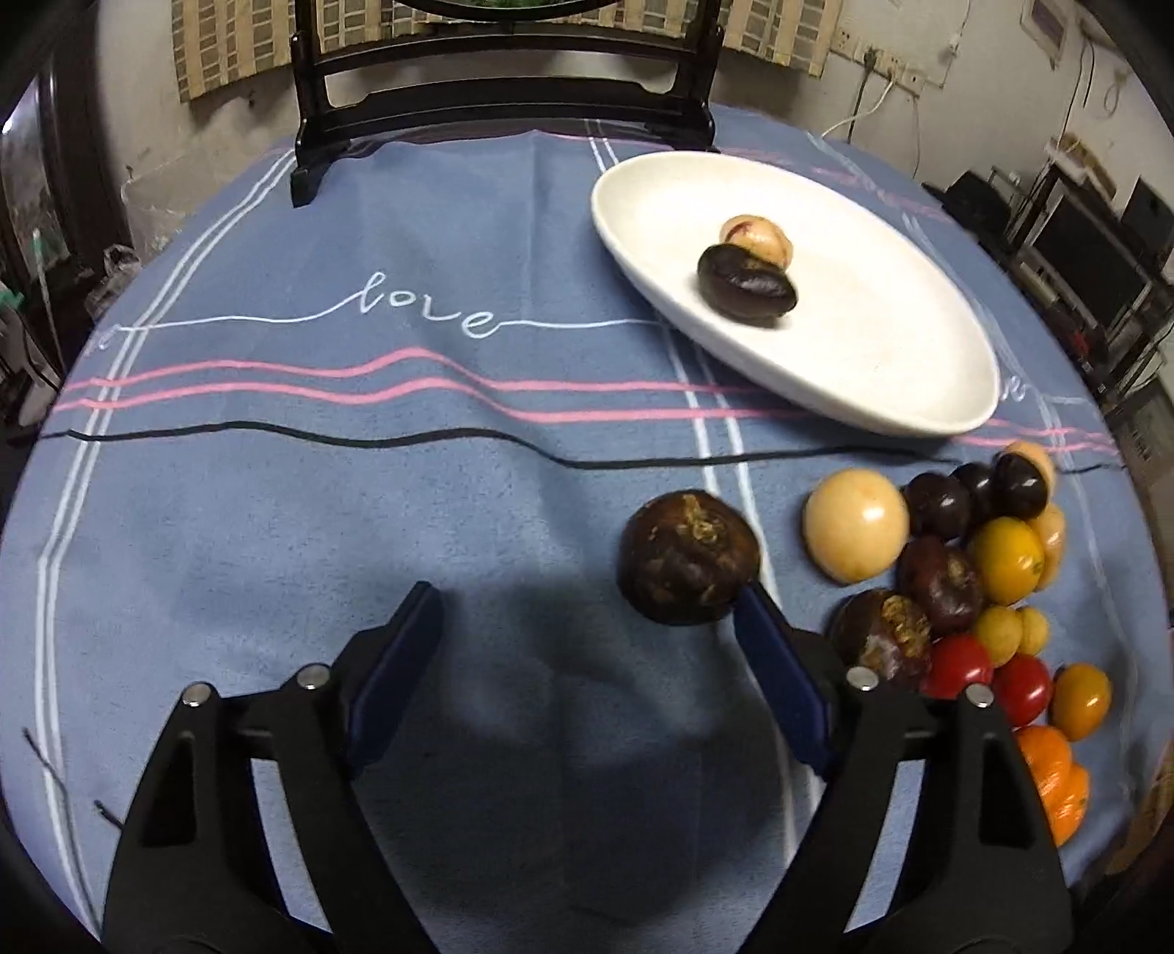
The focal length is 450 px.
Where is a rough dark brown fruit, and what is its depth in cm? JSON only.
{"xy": [686, 558], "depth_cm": 11.7}
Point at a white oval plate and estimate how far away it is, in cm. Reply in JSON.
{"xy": [844, 400], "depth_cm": 13.7}
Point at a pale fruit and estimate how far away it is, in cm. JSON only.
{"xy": [757, 238], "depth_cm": 20.0}
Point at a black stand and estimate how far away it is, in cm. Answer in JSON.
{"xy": [506, 95], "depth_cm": 28.8}
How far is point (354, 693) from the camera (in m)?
0.066
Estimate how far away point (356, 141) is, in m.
0.307
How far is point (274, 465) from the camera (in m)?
0.133
